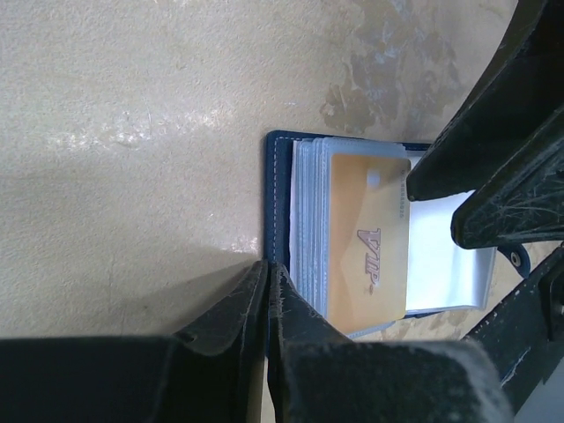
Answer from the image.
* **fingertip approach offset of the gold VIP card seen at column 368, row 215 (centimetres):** 2.8
